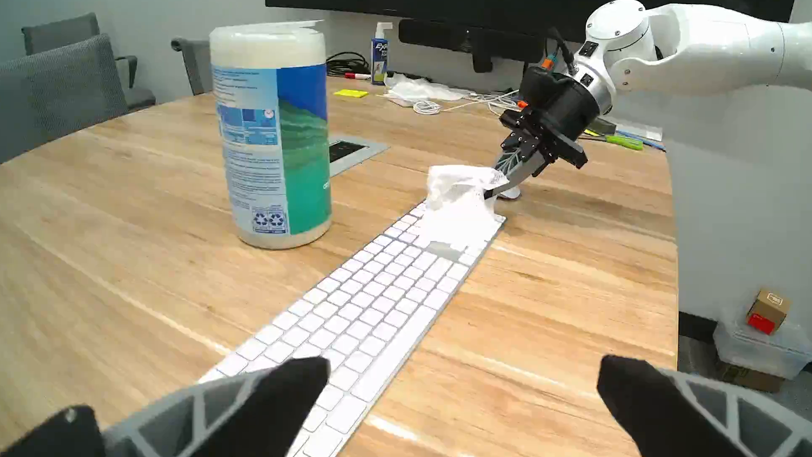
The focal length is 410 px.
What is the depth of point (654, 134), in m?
1.108
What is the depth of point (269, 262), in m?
0.403
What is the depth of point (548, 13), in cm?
110.3
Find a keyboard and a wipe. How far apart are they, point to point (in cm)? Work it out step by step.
Keyboard: pixel (364, 319), depth ≈ 34.0 cm
Wipe: pixel (457, 218), depth ≈ 51.7 cm
Offset across the image ≈ 12.5 cm
Depth offset = 51.7 - 34.0 = 17.7 cm
Distance = √(offset across the image² + depth offset²) = √(12.5² + 17.7²) = 21.7 cm
